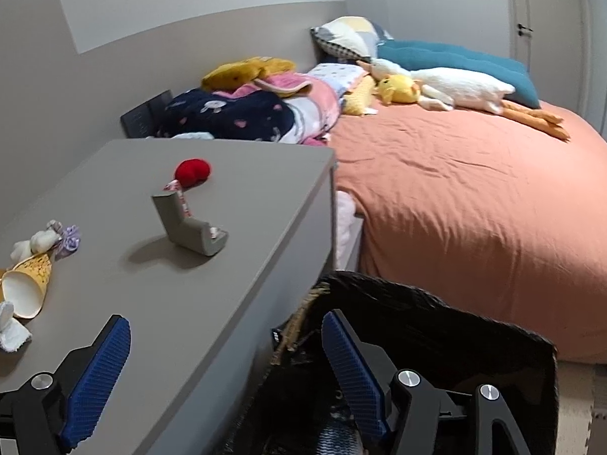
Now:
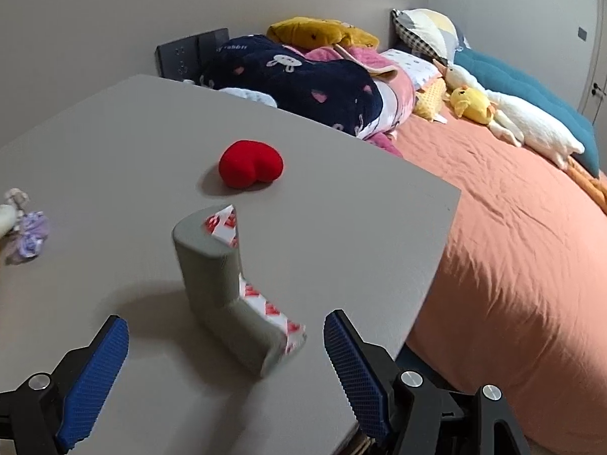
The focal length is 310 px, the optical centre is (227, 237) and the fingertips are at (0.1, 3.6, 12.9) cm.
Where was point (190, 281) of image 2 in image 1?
[167, 225]
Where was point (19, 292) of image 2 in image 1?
[67, 274]
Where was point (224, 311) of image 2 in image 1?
[181, 224]
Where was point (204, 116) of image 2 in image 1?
[162, 156]
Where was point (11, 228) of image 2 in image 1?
[55, 241]
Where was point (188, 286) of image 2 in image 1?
[167, 229]
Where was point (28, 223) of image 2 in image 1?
[68, 232]
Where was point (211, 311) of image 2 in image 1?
[177, 229]
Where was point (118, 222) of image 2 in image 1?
[122, 220]
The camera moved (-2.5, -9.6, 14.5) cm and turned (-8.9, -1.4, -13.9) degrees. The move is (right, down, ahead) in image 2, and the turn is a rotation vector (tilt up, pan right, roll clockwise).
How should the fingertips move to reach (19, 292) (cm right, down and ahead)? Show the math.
Same point in image 1: (67, 274)
Lens distortion: too large to triangulate
Depth by eye ≈ 18.1 cm
Right of the camera ≈ -14.7 cm
Down from the camera ≈ 3.9 cm
From the fingertips = (right, down, depth) − fingertips = (-14.7, 3.9, 18.1) − (0.1, 3.6, 12.9) = (-14.8, 0.3, 5.2) cm
Between the fingers? no
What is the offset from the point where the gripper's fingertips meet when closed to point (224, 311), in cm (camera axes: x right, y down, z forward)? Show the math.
Same point in image 1: (181, 224)
Lens distortion: small
Without the rotation = (181, 224) rotated by (8.9, 1.4, 13.9) degrees = (198, 166)
Shift in y = 166 − 311 = -145 px
Pixels from centre = 166 − 237 = -71 px
Depth = (focal length × move down − pixels from centre × move ahead) / shift = (310 × (-9.6) − (-71) × 14.5) / (-145) = (-2976 − (-1029.5)) / (-145) = -1946.5 / (-145) = 13.4 cm
Right of the camera = (x − centre x) × depth / focal length = (224 − 227) × 13.4 / 310 = -0.1 cm
Down from the camera = (y − centre y) × depth / focal length = (311 − 237) × 13.4 / 310 = 3.2 cm
From the fingertips = (right, down, depth) − fingertips = (-0.1, 3.2, 13.4) − (0.1, 3.6, 12.9) = (-0.2, -0.4, 0.5) cm
Between the fingers? maybe
